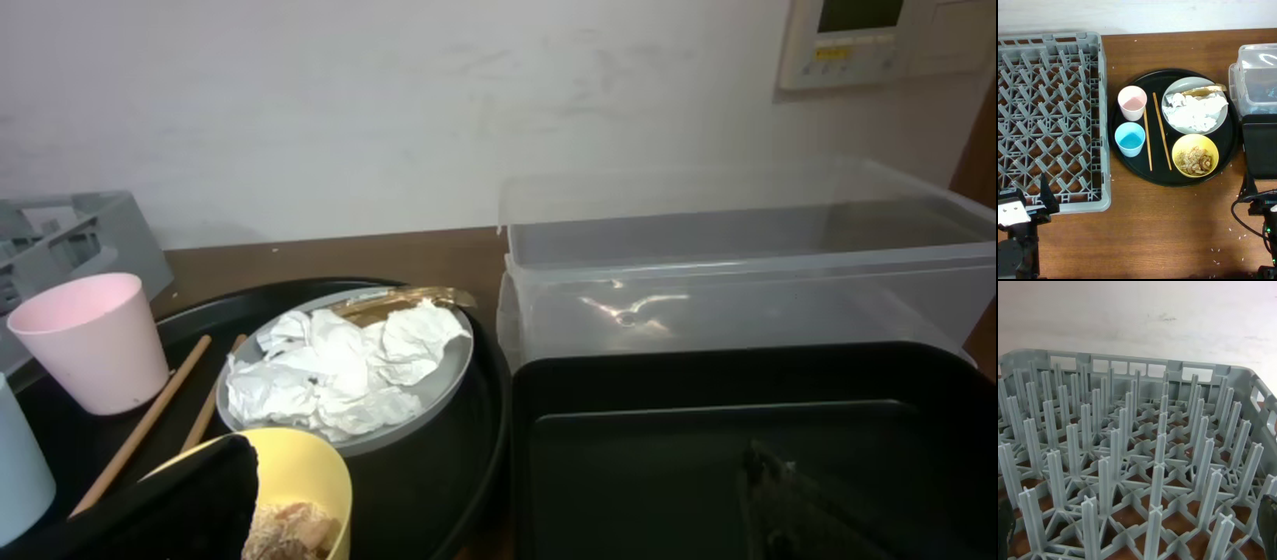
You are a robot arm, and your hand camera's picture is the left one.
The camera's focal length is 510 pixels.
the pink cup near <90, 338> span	103 millimetres.
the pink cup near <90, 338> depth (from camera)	326 millimetres.
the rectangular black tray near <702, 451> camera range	300 millimetres.
